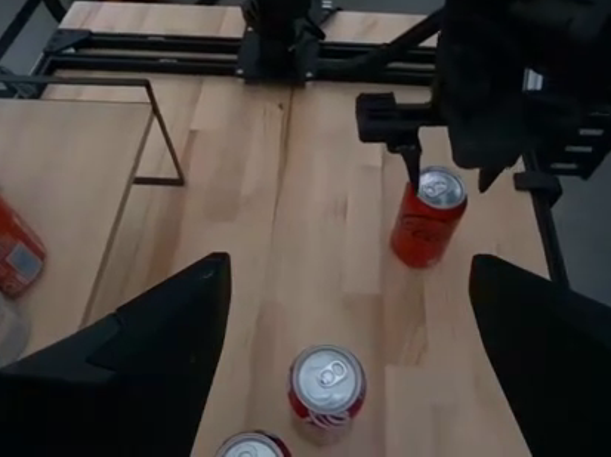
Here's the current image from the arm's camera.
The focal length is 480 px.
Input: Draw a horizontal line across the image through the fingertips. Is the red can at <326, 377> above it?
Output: No.
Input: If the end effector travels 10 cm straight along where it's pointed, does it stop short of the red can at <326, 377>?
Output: Yes.
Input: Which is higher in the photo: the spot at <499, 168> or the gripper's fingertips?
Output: The spot at <499, 168>.
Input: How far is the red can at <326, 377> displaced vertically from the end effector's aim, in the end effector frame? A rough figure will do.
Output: Down: 21 cm.
